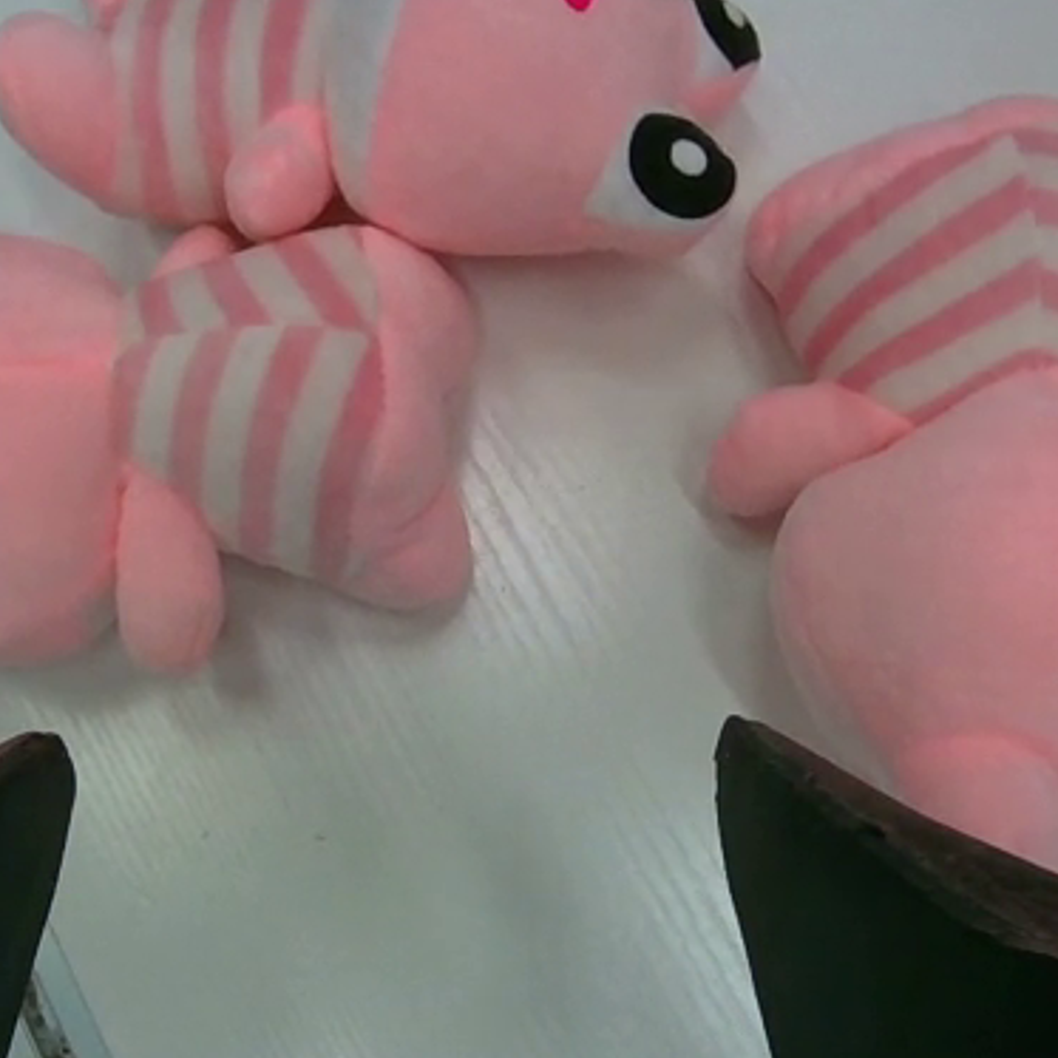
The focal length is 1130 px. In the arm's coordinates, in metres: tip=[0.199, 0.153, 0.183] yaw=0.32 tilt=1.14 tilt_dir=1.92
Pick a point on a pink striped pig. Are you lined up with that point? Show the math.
Pink striped pig: at (509, 86)
Going straight down, the gripper lands at: (456, 831)
Gap right in the image ≈ 0.021 m
Gap up in the image ≈ 0.164 m
Image right, in the arm's axes = (cos(yaw), sin(yaw)) = (cos(0.32), sin(0.32)) = (0.949, 0.315)
Image up, in the arm's axes = (-sin(yaw), cos(yaw)) = (-0.315, 0.949)
Move = gap right * image right + gap up * image up = 0.021 * (0.949, 0.315) + 0.164 * (-0.315, 0.949) = (-0.032, 0.162) m
Target = tip + move = (0.199, 0.153) + (-0.032, 0.162) = (0.167, 0.315) m
Distance to move = sqrt((-0.032)^2 + 0.162^2) = 0.165 m
Lined up (within 0.02 m)? 0.165 >= 0.02, so no
